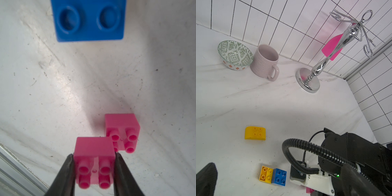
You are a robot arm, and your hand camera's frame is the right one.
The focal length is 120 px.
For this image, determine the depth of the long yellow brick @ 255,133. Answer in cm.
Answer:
It's roughly 33.7 centimeters from the lens.
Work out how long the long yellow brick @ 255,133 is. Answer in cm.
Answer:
It's 6.0 centimeters long.
